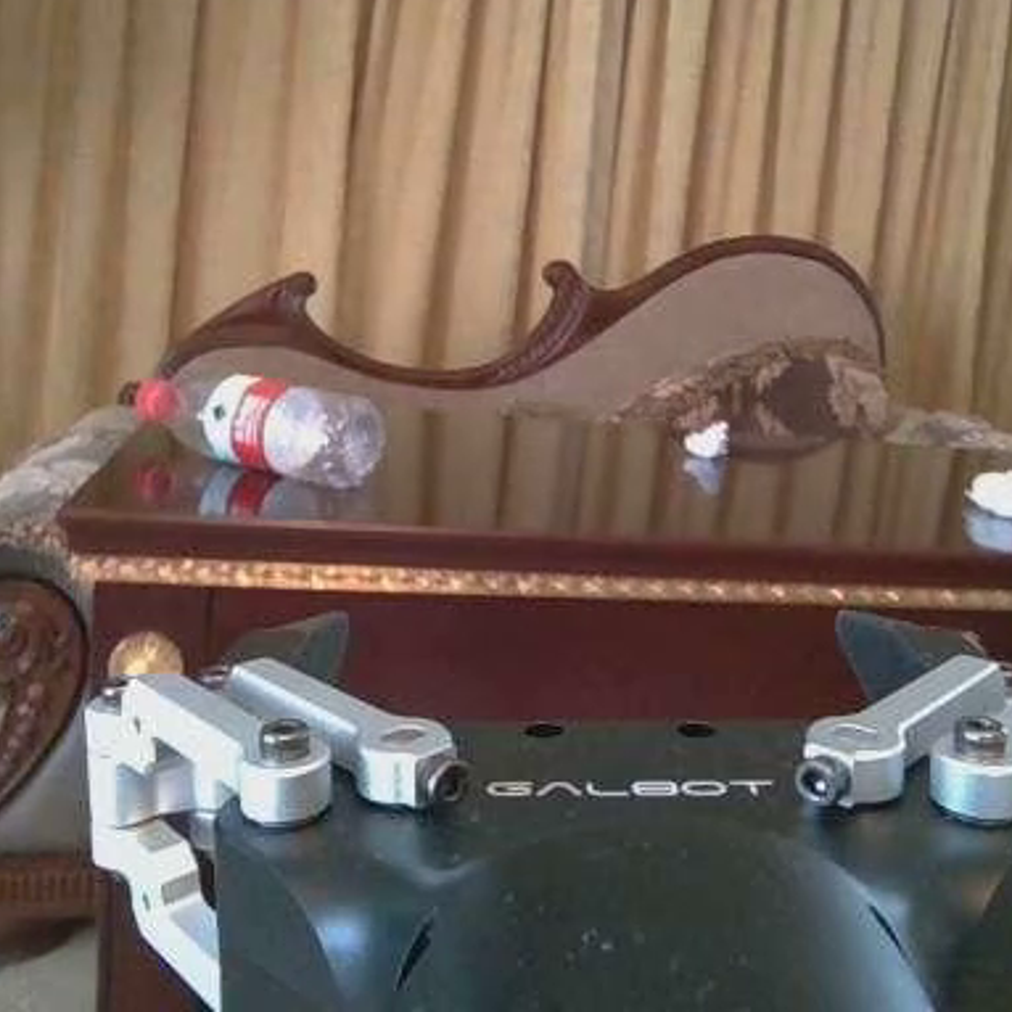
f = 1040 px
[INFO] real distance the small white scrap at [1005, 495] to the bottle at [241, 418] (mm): 609
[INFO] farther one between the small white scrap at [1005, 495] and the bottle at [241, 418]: small white scrap
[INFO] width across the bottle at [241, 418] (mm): 63
